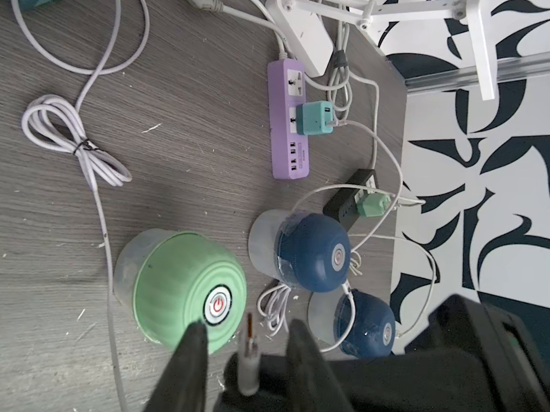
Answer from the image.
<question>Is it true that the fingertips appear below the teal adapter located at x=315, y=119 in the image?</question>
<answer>Yes.</answer>
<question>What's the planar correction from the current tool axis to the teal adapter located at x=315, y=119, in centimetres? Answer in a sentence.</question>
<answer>Move the gripper 10.0 centimetres to the right and 5.3 centimetres down.</answer>
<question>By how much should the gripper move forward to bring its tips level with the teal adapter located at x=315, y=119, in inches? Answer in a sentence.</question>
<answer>Ignoring sideways offset, the teal adapter located at x=315, y=119 is ahead of the fingertips along the gripper's pointing direction by 13.3 inches.</answer>
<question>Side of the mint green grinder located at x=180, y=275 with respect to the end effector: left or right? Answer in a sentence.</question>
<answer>With the gripper as reference, the mint green grinder located at x=180, y=275 sits to the left.</answer>
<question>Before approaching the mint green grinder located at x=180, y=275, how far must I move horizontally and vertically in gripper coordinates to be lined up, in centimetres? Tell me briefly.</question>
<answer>Go 4.3 centimetres to the left and 8.3 centimetres down.</answer>
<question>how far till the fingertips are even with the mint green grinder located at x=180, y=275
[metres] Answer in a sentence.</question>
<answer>Measured along the approach axis, the fingertips are short of the mint green grinder located at x=180, y=275 by 0.106 metres.</answer>
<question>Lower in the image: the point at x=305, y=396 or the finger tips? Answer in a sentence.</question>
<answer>The point at x=305, y=396 is lower in the image.</answer>
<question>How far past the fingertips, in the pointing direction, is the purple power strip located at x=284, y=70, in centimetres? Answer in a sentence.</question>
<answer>The approach-axis offset between the TCP and the purple power strip located at x=284, y=70 is 37.4 centimetres.</answer>
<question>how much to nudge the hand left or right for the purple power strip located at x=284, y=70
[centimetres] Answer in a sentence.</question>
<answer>The arm's lateral step to align the jaws with the purple power strip located at x=284, y=70 is 6.0 centimetres to the right.</answer>
